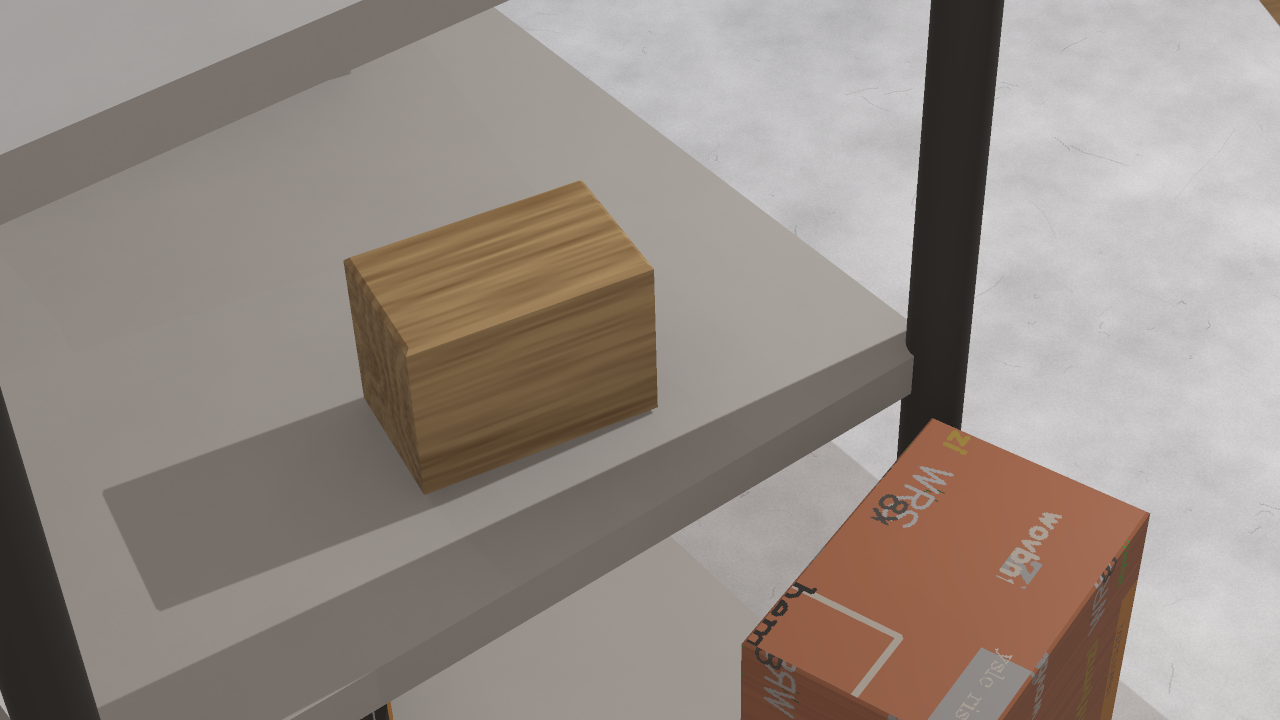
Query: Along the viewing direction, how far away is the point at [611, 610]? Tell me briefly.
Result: The point at [611, 610] is at a depth of 775 mm.
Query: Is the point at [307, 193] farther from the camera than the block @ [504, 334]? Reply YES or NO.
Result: YES
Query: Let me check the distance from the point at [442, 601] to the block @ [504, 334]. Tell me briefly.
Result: Taking depth into account, the point at [442, 601] and the block @ [504, 334] are 66 mm apart.
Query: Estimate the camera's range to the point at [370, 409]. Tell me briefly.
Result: The distance between the lens and the point at [370, 409] is 593 mm.
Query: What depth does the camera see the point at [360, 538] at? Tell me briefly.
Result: The z-distance from the camera to the point at [360, 538] is 559 mm.
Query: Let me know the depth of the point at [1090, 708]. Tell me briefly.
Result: Seen from the camera, the point at [1090, 708] lies at a depth of 604 mm.
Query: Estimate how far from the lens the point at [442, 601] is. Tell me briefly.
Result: The distance between the lens and the point at [442, 601] is 543 mm.
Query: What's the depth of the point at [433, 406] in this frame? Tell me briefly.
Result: In this image, the depth of the point at [433, 406] is roughly 550 mm.
